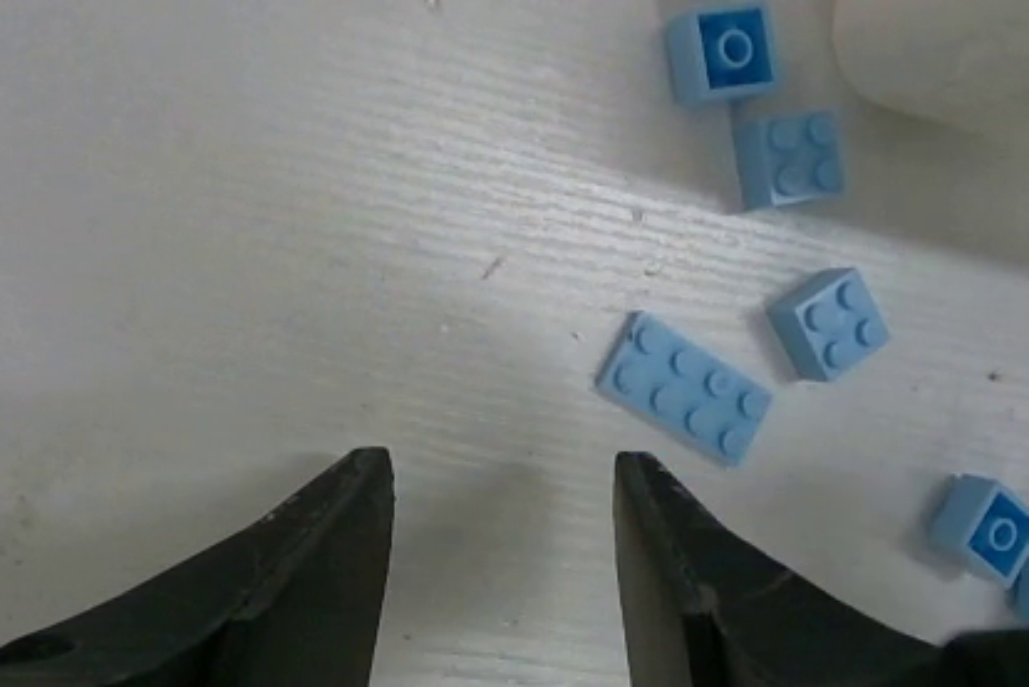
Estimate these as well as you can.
Would you be wrong to say the light blue brick at x=985, y=524 is in neither the centre nor the left of the picture?
no
Leave the rightmost of the two items and take the other. Which one gets taken, the light blue lego at x=673, y=383 or the light blue brick at x=985, y=524?
the light blue lego
If this photo were rotated 180 degrees, which would then sit nearer the bottom edge, the light blue lego at x=673, y=383 or the light blue brick at x=985, y=524?
the light blue lego
